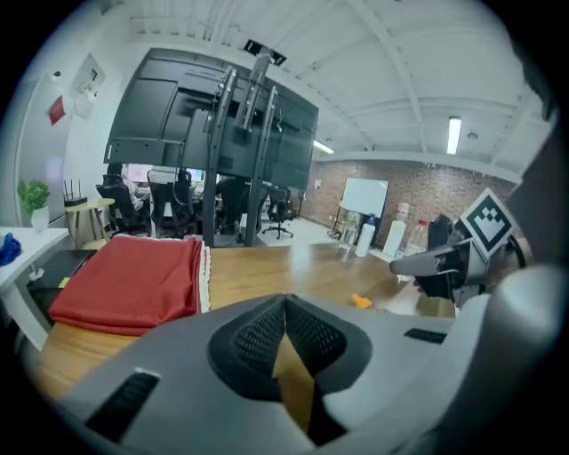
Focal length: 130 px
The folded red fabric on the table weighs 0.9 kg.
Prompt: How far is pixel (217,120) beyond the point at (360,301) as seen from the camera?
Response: 0.19 metres

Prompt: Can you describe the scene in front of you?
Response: I'm looking across a wooden table with a folded red cloth on the left and several bottles on the right. Behind it is a large display seen from the back, with black office chairs beyond. The room has a white ceiling, a brick wall and a whiteboard at the far end.

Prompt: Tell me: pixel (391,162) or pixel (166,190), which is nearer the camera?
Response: Pixel (166,190)

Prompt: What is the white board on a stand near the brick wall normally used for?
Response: Writing and drawing with markers

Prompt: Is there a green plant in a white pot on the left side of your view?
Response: Yes, there is.

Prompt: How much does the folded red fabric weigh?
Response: 0.9 kg

